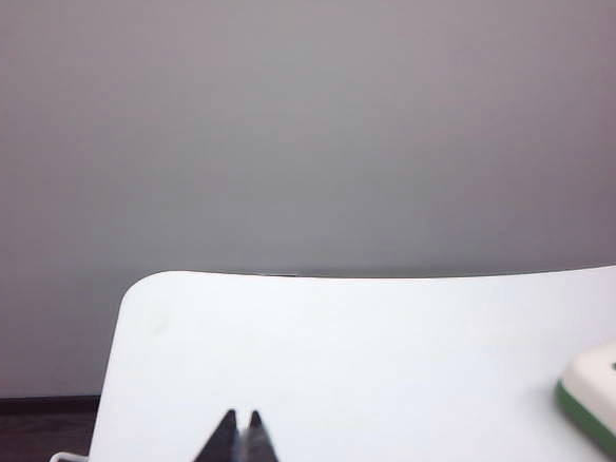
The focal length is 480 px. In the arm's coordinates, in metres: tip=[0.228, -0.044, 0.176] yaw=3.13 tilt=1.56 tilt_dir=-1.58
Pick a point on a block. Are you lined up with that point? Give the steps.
Block: pixel (594, 397)
Going straight down, the gripper lands: below the image
Error right in the image ≈ 0.240 m
Error up in the image ≈ 0.189 m
Image right, in the arm's axes = (cos(yaw), sin(yaw)) = (cos(3.13), sin(3.13)) = (-1.000, 0.012)
Image up, in the arm's axes = (-sin(yaw), cos(yaw)) = (-0.012, -1.000)
Move = error right × image right + error up × image up = 0.240 × (-1.000, 0.012) + 0.189 × (-0.012, -1.000) = (-0.242, -0.186) m
Goal = tip + move = (0.228, -0.044) + (-0.242, -0.186) = (-0.014, -0.230) m
Distance to move = √((-0.242)² + (-0.186)²) = 0.305 m
Lined up (within 0.02 m)? 0.305 ≥ 0.02, so no
